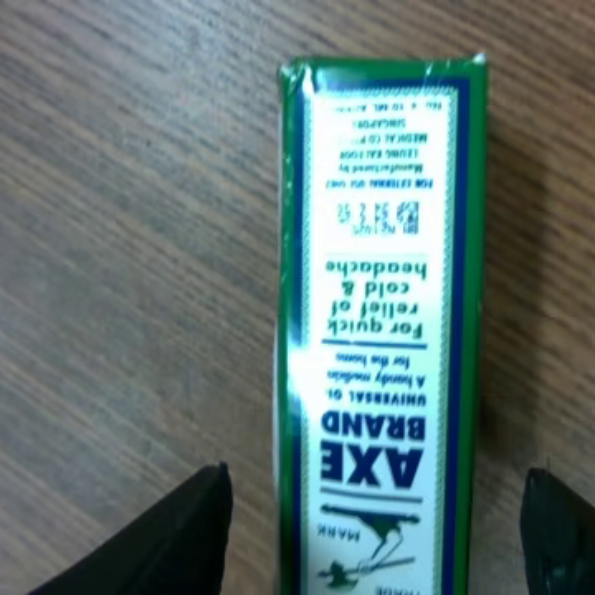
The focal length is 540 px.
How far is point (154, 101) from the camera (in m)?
0.11
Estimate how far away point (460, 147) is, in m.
0.08
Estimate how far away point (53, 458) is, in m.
0.12
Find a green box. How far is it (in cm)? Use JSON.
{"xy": [385, 116], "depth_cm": 7.7}
